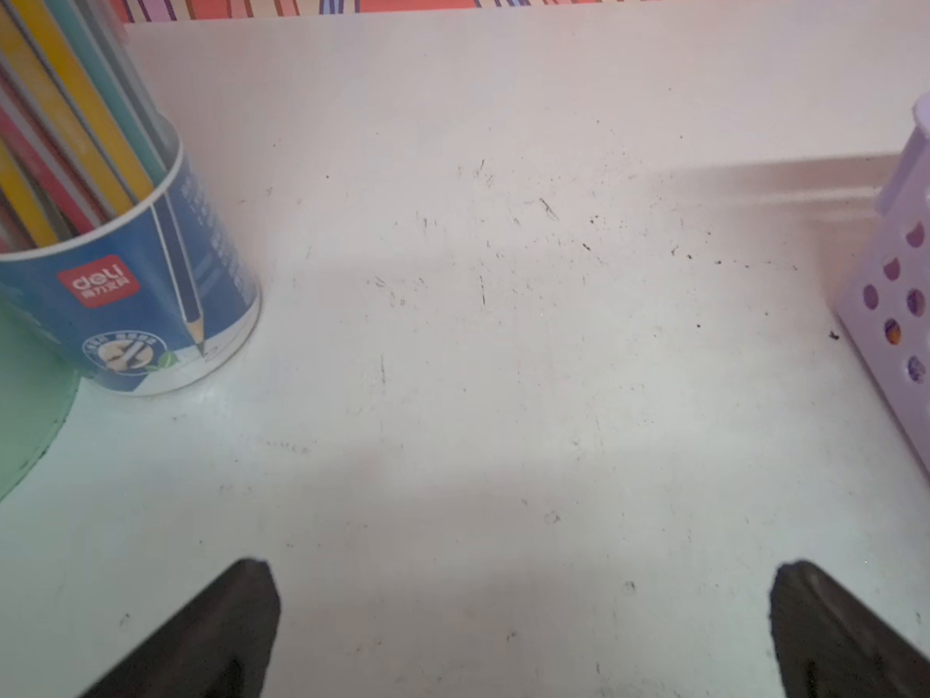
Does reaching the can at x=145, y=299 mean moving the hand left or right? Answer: left
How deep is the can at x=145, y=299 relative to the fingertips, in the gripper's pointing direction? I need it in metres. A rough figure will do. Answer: 0.08 metres
